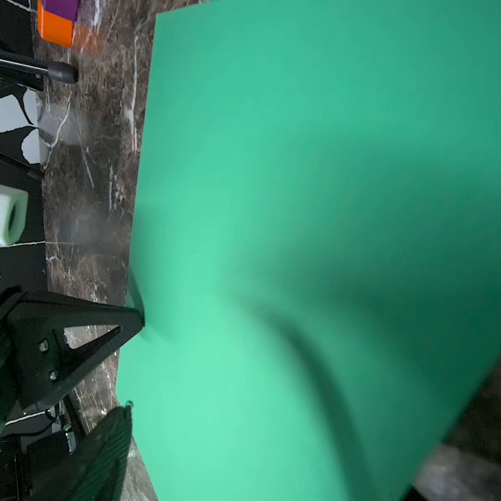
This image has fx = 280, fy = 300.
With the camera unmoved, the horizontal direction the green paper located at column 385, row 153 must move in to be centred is left.
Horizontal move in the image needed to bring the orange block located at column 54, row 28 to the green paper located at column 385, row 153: right.
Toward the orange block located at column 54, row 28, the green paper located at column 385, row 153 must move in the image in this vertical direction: up.
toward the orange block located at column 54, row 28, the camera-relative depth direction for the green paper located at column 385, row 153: farther
